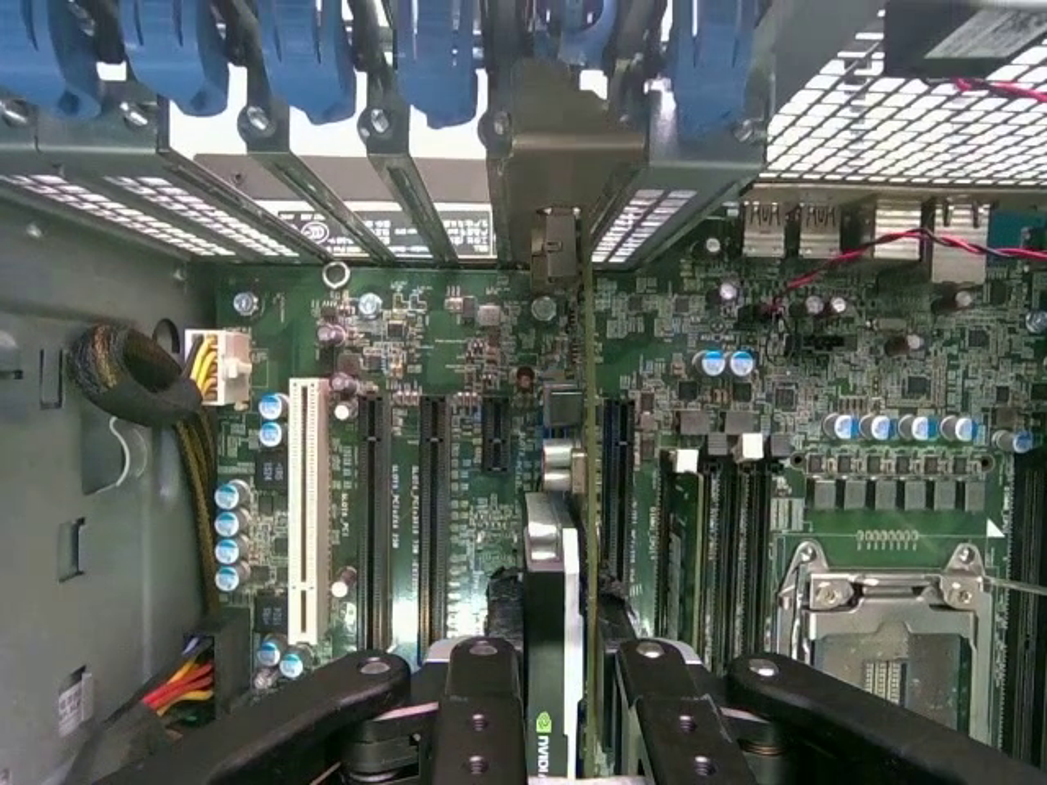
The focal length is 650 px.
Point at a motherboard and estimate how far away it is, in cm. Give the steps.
Position in the image: (812, 457)
Endpoints: (222, 429), (1013, 490)
Size in the image = √((1013 - 222)² + (490 - 429)²) = 793 px
Physical size ≈ 27.3 cm
Distance = focal length × physical size / size in the image = 650 × 27.3 / 793 = 22.4 cm
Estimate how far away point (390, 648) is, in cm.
21.8
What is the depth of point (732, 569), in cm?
21.9
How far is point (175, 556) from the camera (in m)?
0.203
